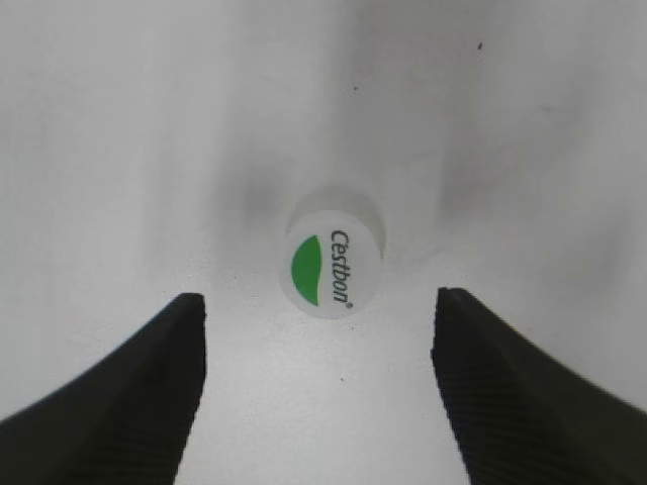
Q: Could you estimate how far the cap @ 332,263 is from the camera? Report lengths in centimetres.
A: 14.2 centimetres
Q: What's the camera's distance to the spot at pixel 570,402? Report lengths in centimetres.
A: 7.3 centimetres
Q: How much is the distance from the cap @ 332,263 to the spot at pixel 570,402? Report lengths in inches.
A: 3.1 inches
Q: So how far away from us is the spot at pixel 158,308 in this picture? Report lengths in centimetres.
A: 15.9 centimetres
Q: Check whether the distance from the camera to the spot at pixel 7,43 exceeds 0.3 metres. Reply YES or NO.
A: NO
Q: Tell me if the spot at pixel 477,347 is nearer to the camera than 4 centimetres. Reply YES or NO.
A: NO
